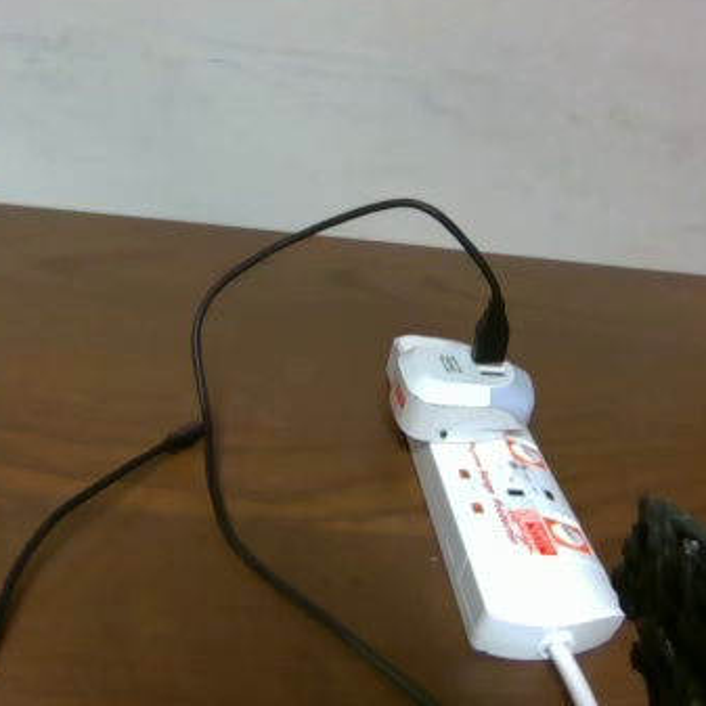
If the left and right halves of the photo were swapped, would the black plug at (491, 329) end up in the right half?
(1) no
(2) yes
(1)
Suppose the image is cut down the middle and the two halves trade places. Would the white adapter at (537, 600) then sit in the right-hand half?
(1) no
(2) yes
(1)
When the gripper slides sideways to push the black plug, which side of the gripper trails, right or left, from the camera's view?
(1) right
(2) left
(2)
